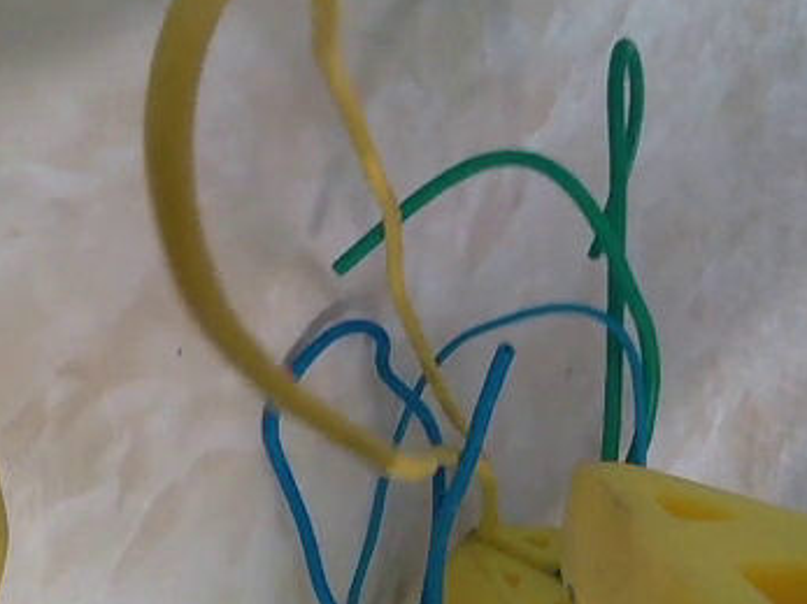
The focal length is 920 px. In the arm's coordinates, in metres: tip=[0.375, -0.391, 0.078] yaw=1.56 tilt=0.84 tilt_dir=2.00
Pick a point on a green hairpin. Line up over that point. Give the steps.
Green hairpin: pixel (622, 103)
Where the gripper would land: (7, 363)
Error right in the image ≈ 0.180 m
Error up in the image ≈ 0.032 m
Image right, in the arm's axes = (cos(yaw), sin(yaw)) = (cos(1.56), sin(1.56)) = (0.011, 1.000)
Image up, in the arm's axes = (-sin(yaw), cos(yaw)) = (-1.000, 0.011)
Move = error right × image right + error up × image up = 0.180 × (0.011, 1.000) + 0.032 × (-1.000, 0.011) = (-0.030, 0.180) m
New position = tip + move = (0.375, -0.391) + (-0.030, 0.180) = (0.345, -0.211) m
Distance to move = √((-0.030)² + 0.180²) = 0.182 m
Lined up before moving (within 0.02 m)? 0.182 ≥ 0.02, so no
